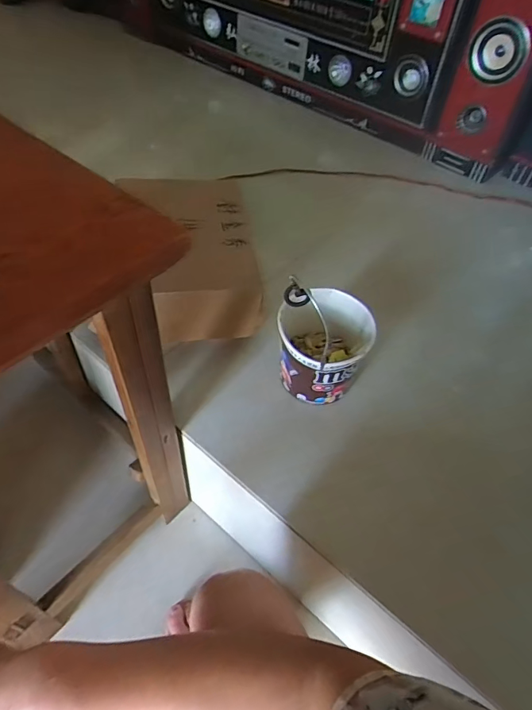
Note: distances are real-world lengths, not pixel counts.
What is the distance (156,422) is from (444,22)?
3.323 feet

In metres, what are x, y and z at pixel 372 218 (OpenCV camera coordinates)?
(0.321, -0.413, 1.385)

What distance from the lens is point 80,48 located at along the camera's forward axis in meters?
1.767

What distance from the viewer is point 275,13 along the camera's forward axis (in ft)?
4.167

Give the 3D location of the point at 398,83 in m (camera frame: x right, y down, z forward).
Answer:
(0.326, -0.668, 1.126)

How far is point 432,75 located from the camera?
1.044m

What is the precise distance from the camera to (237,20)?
136.7cm

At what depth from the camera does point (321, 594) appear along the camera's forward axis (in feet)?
2.204

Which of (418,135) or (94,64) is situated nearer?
(418,135)

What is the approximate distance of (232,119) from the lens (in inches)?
62.00

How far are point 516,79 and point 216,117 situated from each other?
100.8 centimetres

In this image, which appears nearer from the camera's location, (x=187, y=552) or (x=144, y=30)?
(x=187, y=552)

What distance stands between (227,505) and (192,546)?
0.154 metres

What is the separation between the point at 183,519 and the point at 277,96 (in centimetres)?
126.6

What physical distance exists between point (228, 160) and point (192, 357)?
3.699 feet

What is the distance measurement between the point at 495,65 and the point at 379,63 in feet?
0.970

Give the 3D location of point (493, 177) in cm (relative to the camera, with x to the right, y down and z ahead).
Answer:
(53.8, -42.0, 108.1)

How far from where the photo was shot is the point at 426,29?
3.304 ft

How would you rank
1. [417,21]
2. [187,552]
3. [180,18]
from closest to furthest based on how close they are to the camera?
1. [187,552]
2. [417,21]
3. [180,18]

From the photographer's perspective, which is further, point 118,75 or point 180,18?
point 118,75

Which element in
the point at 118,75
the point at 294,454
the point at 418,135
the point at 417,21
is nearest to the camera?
the point at 294,454

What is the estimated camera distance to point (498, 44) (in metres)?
0.943

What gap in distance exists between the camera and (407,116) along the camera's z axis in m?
1.153
